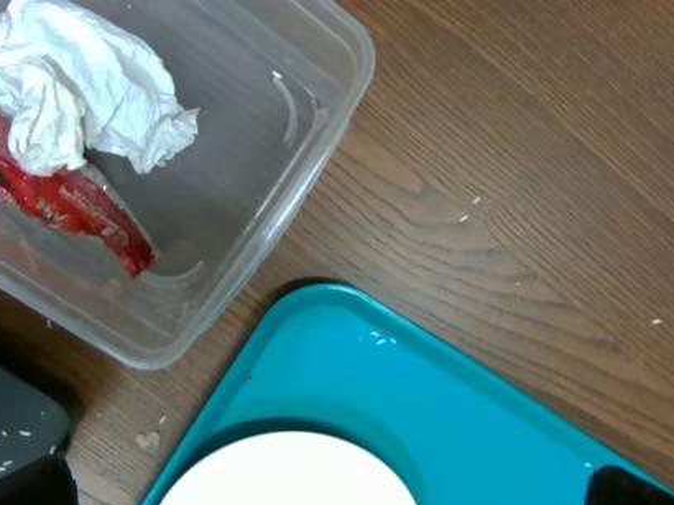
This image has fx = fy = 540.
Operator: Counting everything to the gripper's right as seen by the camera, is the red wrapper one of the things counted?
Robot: no
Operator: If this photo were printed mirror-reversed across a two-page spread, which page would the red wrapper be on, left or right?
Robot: right
